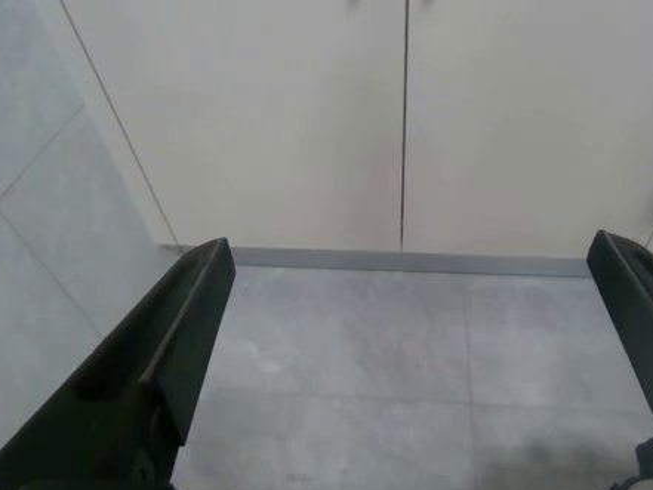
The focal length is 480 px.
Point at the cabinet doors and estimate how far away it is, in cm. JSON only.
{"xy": [261, 120], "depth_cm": 67.9}
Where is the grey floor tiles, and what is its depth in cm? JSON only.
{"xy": [394, 369], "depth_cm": 86.3}
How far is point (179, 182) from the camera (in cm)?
77.4
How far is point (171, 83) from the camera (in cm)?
63.9
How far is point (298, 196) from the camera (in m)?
0.786
